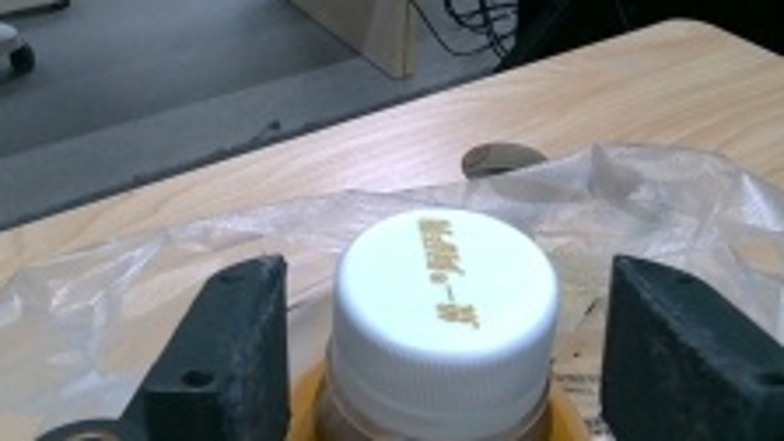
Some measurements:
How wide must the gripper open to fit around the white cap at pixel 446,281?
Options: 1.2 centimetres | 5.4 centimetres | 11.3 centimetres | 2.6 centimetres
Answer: 2.6 centimetres
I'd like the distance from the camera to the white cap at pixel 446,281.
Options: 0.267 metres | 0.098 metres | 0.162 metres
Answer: 0.098 metres
